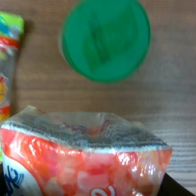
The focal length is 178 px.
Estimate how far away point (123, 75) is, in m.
0.135
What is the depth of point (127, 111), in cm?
23.8
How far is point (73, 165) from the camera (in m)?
0.062
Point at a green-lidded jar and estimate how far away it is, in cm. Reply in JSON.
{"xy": [105, 38], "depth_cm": 12.5}
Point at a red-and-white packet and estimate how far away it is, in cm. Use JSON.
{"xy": [84, 152], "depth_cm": 6.2}
